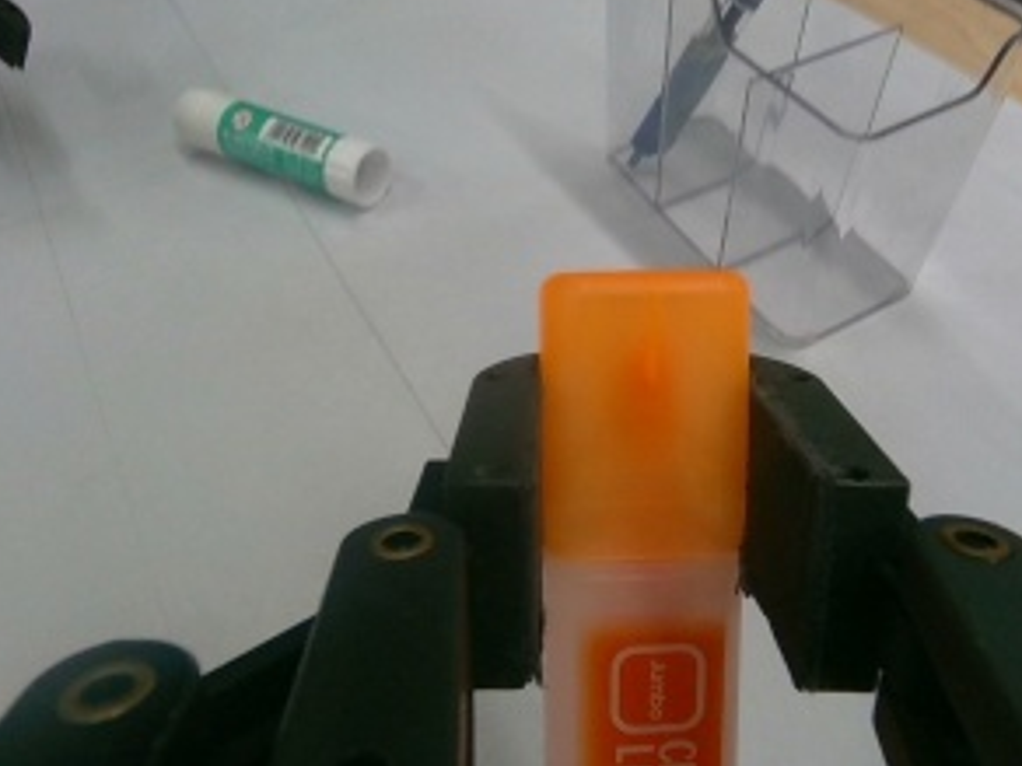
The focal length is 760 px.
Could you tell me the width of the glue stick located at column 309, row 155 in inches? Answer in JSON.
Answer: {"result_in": 0.9}
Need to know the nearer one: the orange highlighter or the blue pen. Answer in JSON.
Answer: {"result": "orange highlighter"}
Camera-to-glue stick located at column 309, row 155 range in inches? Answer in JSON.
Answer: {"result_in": 11.7}
